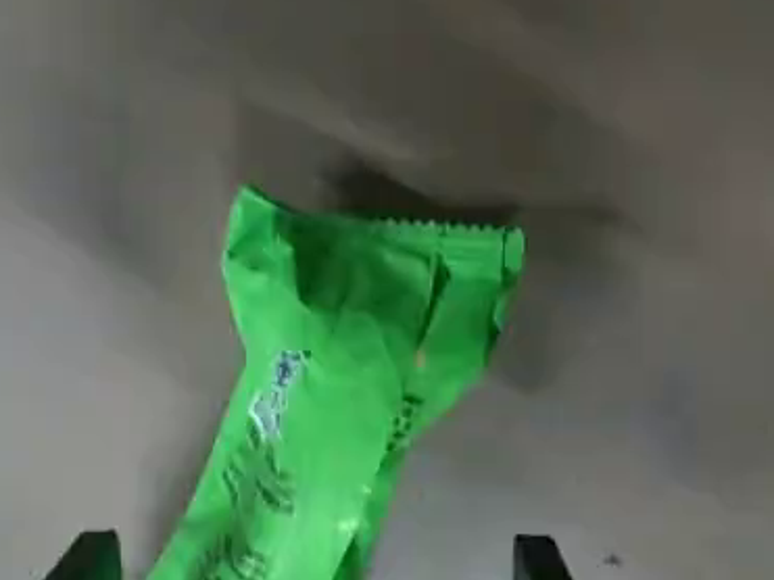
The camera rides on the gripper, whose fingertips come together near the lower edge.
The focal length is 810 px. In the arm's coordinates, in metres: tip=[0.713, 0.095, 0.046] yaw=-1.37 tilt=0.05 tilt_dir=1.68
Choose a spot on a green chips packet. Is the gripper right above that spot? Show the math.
Green chips packet: at (370, 320)
Going straight down, the gripper lands at: (321, 553)
Gap right in the image ~ 0.010 m
Gap up in the image ~ 0.045 m
Image right, in the arm's axes = (cos(yaw), sin(yaw)) = (cos(-1.37), sin(-1.37)) = (0.199, -0.980)
Image up, in the arm's axes = (-sin(yaw), cos(yaw)) = (0.980, 0.199)
Move = gap right * image right + gap up * image up = 0.010 * (0.199, -0.980) + 0.045 * (0.980, 0.199) = (0.046, -0.001) m
New position = tip + move = (0.713, 0.095) + (0.046, -0.001) = (0.759, 0.094) m
Distance to move = sqrt(0.046**2 + (-0.001)**2) = 0.046 m
Lined up (within 0.02 m)? 0.046 >= 0.02, so no
